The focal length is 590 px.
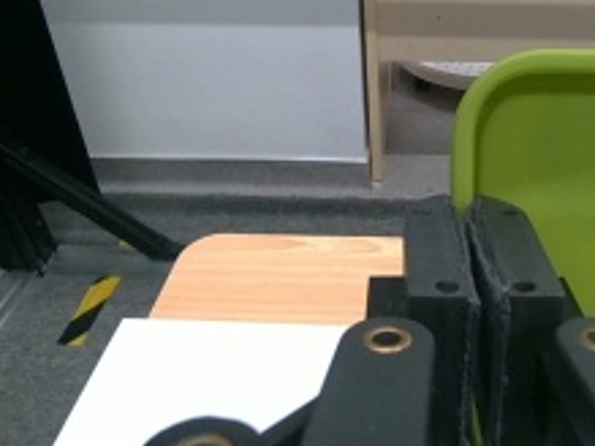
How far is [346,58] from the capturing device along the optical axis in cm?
129.8

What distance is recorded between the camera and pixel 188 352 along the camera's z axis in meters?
0.308

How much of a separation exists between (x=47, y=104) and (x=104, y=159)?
14.04 inches

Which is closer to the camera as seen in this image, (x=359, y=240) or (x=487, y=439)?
(x=487, y=439)

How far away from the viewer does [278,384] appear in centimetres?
28.5

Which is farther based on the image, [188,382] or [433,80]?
[433,80]

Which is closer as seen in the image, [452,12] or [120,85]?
[452,12]

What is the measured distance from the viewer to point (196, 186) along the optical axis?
1587mm

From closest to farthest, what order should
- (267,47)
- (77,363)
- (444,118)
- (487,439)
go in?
1. (487,439)
2. (77,363)
3. (267,47)
4. (444,118)

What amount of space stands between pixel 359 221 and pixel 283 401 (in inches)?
44.75

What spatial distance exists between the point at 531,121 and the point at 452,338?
6.1 centimetres

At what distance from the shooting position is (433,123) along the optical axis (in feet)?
5.624

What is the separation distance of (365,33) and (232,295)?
1.023 meters

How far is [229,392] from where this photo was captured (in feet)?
0.935

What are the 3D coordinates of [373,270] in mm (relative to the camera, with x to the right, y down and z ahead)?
(48, 30, 365)

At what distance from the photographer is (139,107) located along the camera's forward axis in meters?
1.471

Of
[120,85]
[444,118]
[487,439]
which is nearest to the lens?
[487,439]

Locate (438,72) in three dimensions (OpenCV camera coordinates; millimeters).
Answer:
(436, -465, 1756)

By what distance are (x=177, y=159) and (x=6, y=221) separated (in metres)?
0.406

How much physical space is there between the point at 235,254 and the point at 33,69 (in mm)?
955

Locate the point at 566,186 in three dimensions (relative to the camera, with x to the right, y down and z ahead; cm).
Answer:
(5.9, -0.8, 12.1)

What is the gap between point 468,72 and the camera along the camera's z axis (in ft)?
5.575

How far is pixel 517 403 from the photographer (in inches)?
3.02
